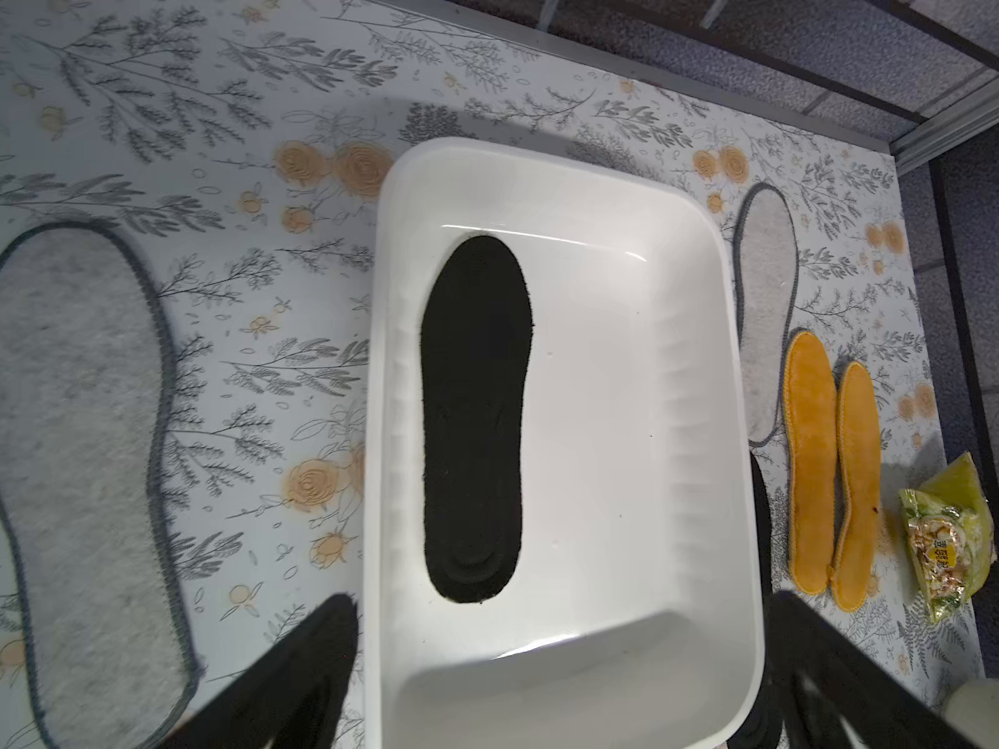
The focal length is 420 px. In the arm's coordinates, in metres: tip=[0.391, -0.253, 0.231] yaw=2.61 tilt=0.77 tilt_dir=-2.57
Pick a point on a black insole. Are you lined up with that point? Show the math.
Black insole: pixel (476, 326)
Where the gripper would land if lowered straight down: (435, 517)
Error right in the image ≈ 0.022 m
Error up in the image ≈ 0.118 m
Image right, in the arm's axes = (cos(yaw), sin(yaw)) = (cos(2.61), sin(2.61)) = (-0.862, 0.507)
Image up, in the arm's axes = (-sin(yaw), cos(yaw)) = (-0.507, -0.862)
Move = error right · image right + error up · image up = 0.022 · (-0.862, 0.507) + 0.118 · (-0.507, -0.862) = (-0.079, -0.091) m
New position = tip + move = (0.391, -0.253) + (-0.079, -0.091) = (0.312, -0.344) m
Distance to move = √((-0.079)² + (-0.091)²) = 0.121 m
Lined up (within 0.02 m)? 0.121 ≥ 0.02, so no
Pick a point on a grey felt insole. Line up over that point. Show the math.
Grey felt insole: pixel (763, 243)
Where the gripper would land if lowered straight down: (435, 517)
Error right in the image ≈ 0.315 m
Error up in the image ≈ 0.237 m
Image right, in the arm's axes = (cos(yaw), sin(yaw)) = (cos(2.61), sin(2.61)) = (-0.862, 0.507)
Image up, in the arm's axes = (-sin(yaw), cos(yaw)) = (-0.507, -0.862)
Move = error right · image right + error up · image up = 0.315 · (-0.862, 0.507) + 0.237 · (-0.507, -0.862) = (-0.392, -0.045) m
New position = tip + move = (0.391, -0.253) + (-0.392, -0.045) = (-0.001, -0.298) m
Distance to move = √((-0.392)² + (-0.045)²) = 0.395 m
Lined up to begin with (within 0.02 m)? 0.395 ≥ 0.02, so no
